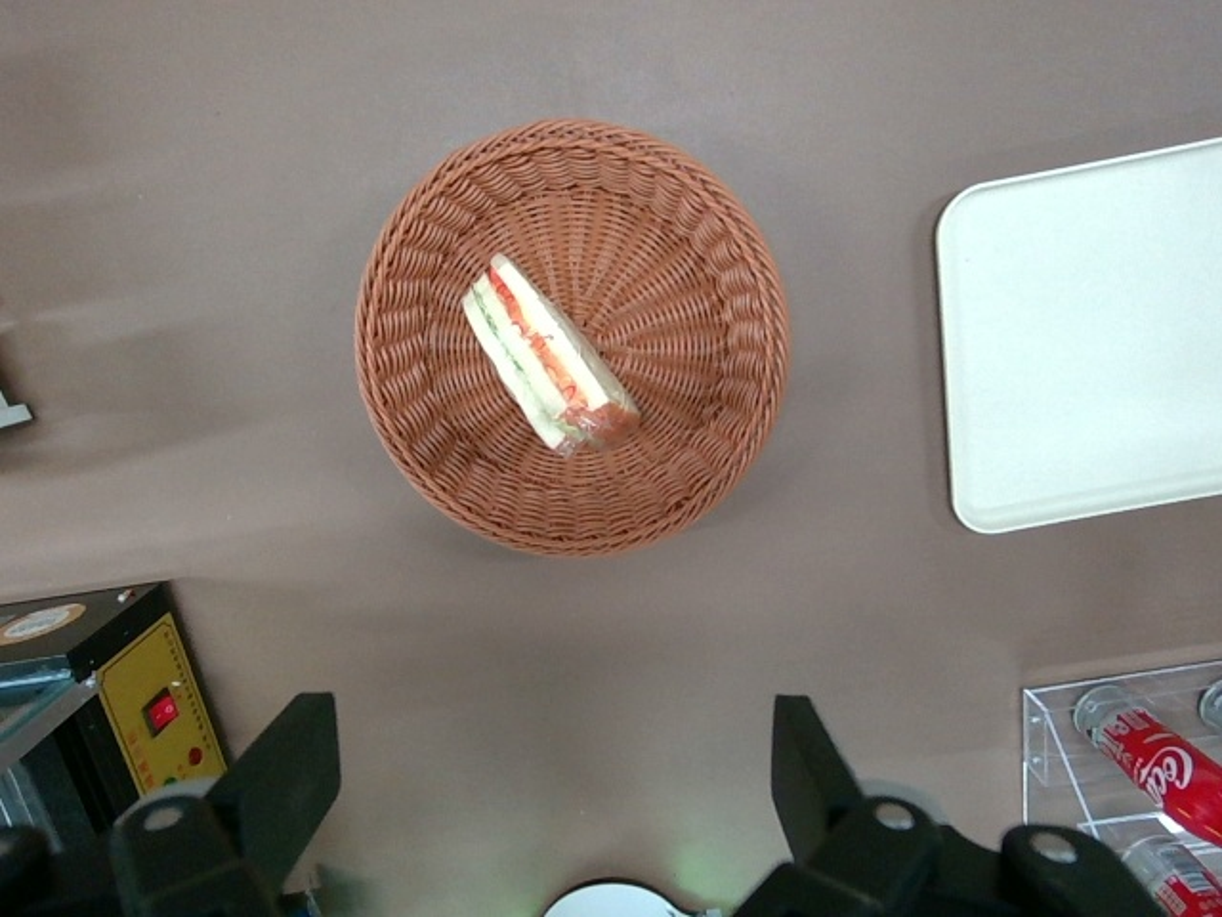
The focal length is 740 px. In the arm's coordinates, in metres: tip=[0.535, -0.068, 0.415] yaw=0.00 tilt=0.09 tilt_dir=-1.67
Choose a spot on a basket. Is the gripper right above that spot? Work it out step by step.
Basket: at (638, 243)
Spot straight below the gripper: (597, 432)
Gap right in the picture: about 0.027 m
Gap up in the picture: about 0.113 m
Picture right, in the arm's axes = (cos(yaw), sin(yaw)) = (cos(0.00), sin(0.00)) = (1.000, 0.000)
Picture up, in the arm's axes = (-sin(yaw), cos(yaw)) = (0.000, 1.000)
Move = gap right * picture right + gap up * picture up = 0.027 * (1.000, 0.000) + 0.113 * (0.000, 1.000) = (0.027, 0.113) m
Goal = tip + move = (0.535, -0.068) + (0.027, 0.113) = (0.562, 0.045) m
Length of the move = sqrt(0.027^2 + 0.113^2) = 0.116 m
Lined up (within 0.02 m)? 0.116 >= 0.02, so no
